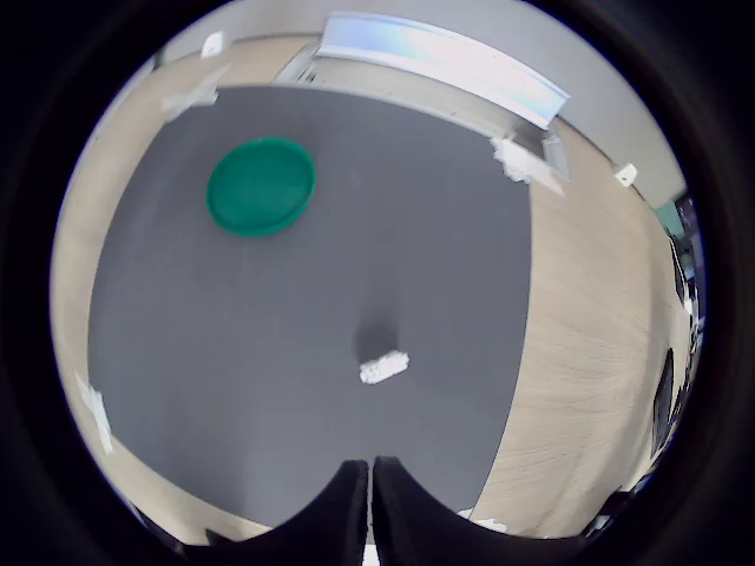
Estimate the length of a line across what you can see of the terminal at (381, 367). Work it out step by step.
True size ≈ 3.5 cm
Opposite edges: (359, 378), (408, 356)
Size in pixels = √((408 - 359)² + (378 - 356)²) = 54 px
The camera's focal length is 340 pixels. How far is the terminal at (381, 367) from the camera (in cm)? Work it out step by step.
Distance from the camera = focal length × true size / size in pixels = 340 × 3.5 / 54 = 22.0 cm
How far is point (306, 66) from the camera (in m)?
0.274
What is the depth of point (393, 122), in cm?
26.0
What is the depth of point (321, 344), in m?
0.210
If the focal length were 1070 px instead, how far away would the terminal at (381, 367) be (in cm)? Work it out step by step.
Distance from the camera = focal length × true size / size in pixels = 1070 × 3.5 / 54 = 69.4 cm
